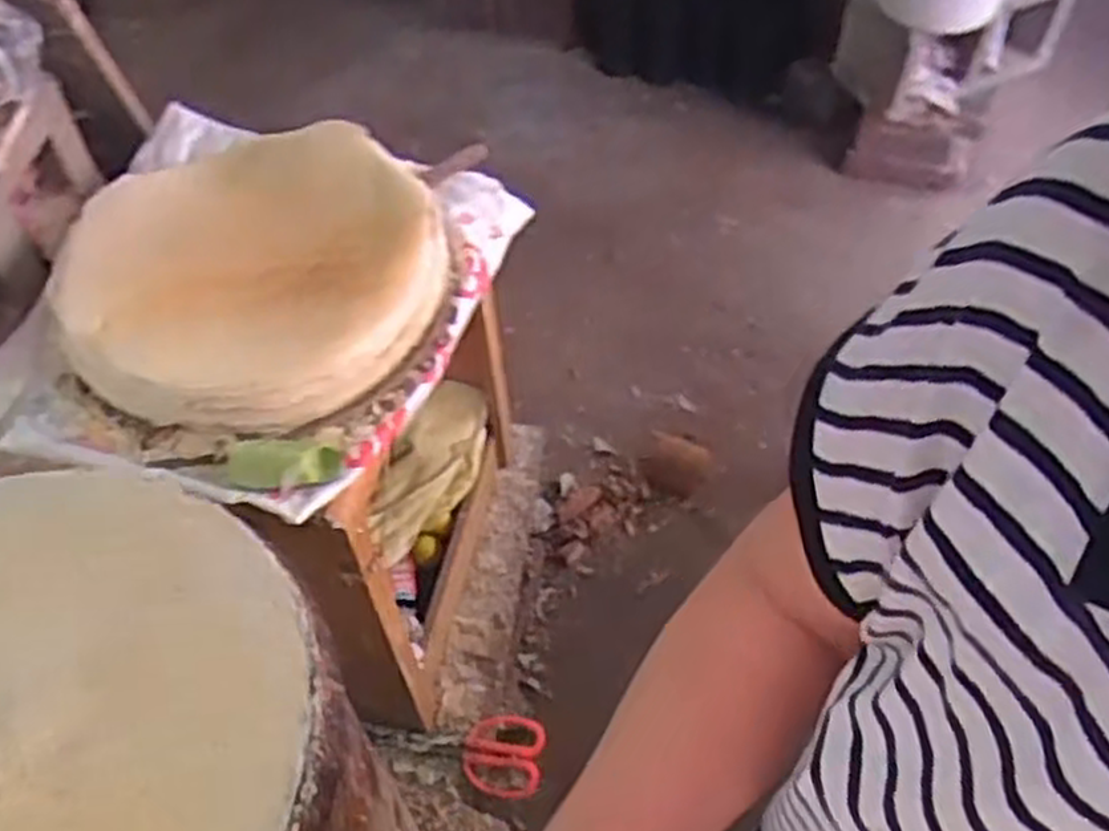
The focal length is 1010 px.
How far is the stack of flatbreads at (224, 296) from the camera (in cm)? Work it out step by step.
Endpoints: (49, 281), (450, 281)
Real size ~ 40.3 cm
Apparent size = 450 - 49 = 401 px
Depth = focal length * real size / apparent size = 1010 * 40.3 / 401 = 101.5 cm
